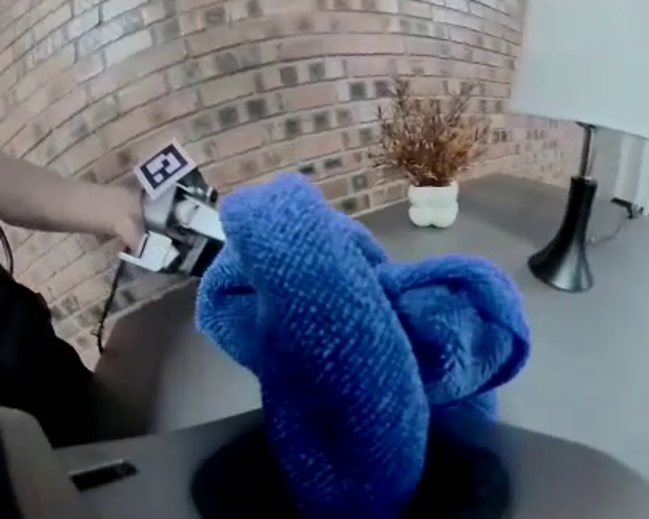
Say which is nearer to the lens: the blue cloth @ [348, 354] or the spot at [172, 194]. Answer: blue cloth @ [348, 354]
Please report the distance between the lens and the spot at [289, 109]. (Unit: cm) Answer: 53.0
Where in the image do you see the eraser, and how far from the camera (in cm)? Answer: not found
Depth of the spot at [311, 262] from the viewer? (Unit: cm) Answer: 5.9
